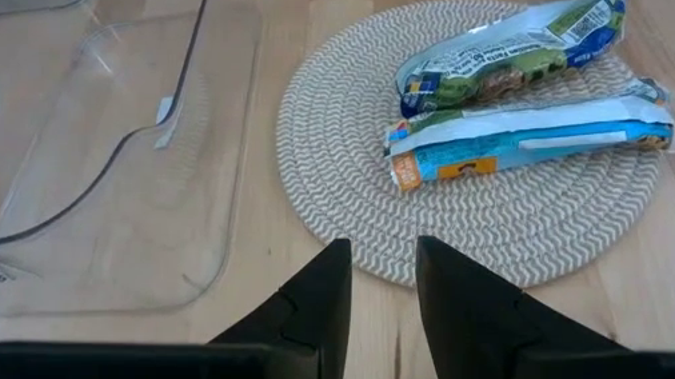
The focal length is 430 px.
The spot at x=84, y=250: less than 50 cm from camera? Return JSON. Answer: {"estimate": true}
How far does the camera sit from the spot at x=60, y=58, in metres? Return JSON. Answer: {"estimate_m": 0.331}
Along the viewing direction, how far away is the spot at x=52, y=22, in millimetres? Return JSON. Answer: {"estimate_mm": 359}
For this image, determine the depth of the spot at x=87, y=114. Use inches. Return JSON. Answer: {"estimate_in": 11.6}
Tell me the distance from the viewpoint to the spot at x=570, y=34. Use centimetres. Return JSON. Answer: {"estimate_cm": 23.5}
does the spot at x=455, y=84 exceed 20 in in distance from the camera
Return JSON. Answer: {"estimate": false}
